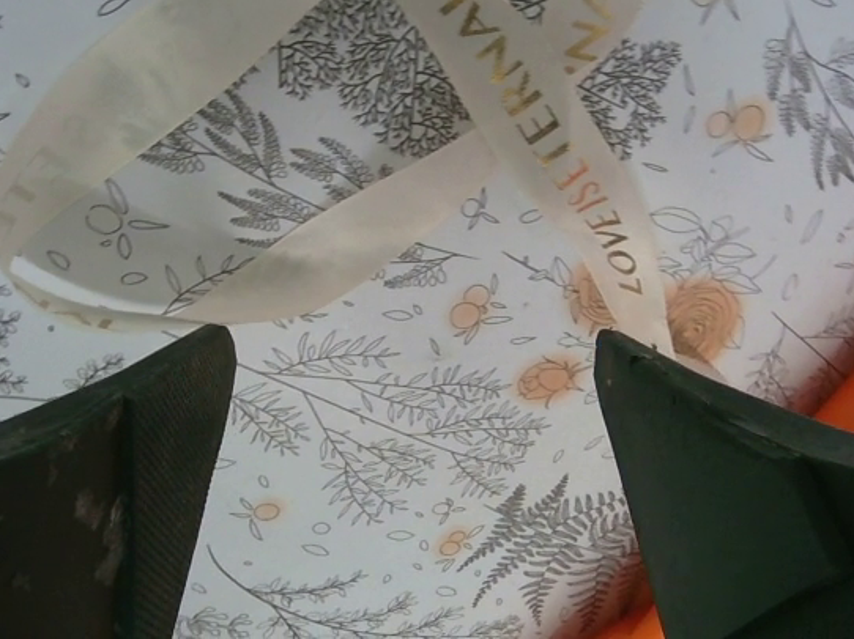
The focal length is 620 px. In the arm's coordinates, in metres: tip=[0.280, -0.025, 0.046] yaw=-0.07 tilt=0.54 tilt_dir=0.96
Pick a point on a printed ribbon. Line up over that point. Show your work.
Printed ribbon: pixel (155, 71)
Spot straight below the gripper: (375, 277)
Error right in the image ≈ -0.051 m
Error up in the image ≈ 0.062 m
Image right, in the arm's axes = (cos(yaw), sin(yaw)) = (cos(-0.07), sin(-0.07)) = (0.998, -0.070)
Image up, in the arm's axes = (-sin(yaw), cos(yaw)) = (0.070, 0.998)
Move = error right · image right + error up · image up = -0.051 · (0.998, -0.070) + 0.062 · (0.070, 0.998) = (-0.047, 0.065) m
Target = tip + move = (0.280, -0.025) + (-0.047, 0.065) = (0.233, 0.040) m
Distance to move = √((-0.047)² + 0.065²) = 0.080 m
Lined up before moving (within 0.02 m)? 0.080 ≥ 0.02, so no
